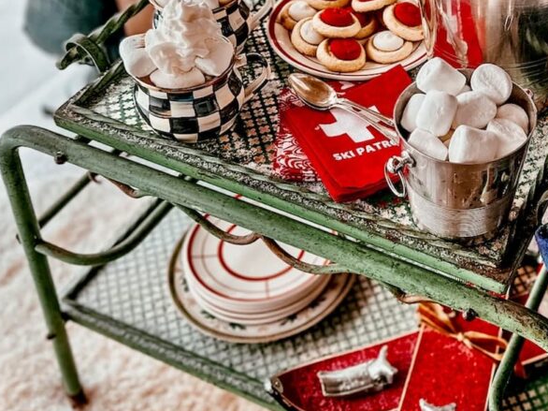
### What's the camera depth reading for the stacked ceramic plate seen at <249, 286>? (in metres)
1.62

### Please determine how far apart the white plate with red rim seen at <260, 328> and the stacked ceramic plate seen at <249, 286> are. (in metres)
0.05

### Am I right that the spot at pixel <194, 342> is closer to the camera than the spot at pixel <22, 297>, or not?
Yes

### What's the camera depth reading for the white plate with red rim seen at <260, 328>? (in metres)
1.60

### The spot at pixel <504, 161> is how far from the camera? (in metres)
1.19

